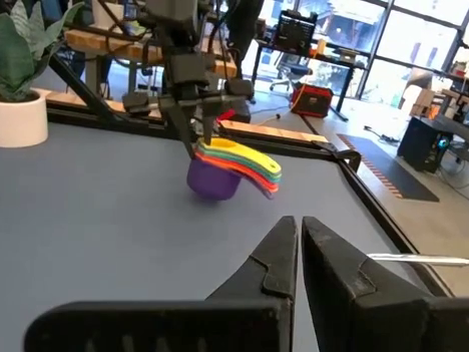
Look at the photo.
<question>What's the minimum gripper opening that fits around the purple cup @ <212, 182>?
A) 7.3 cm
B) 4.4 cm
C) 12.1 cm</question>
<answer>A</answer>
<question>How far from the camera would you say the green plant @ <8, 41> is?
A) 133.0 cm
B) 64.6 cm
C) 92.7 cm
D) 45.0 cm</question>
<answer>D</answer>
<question>How far is the purple cup @ <212, 182> from where the picture was taken?
A) 25.7 cm
B) 48.3 cm</question>
<answer>B</answer>
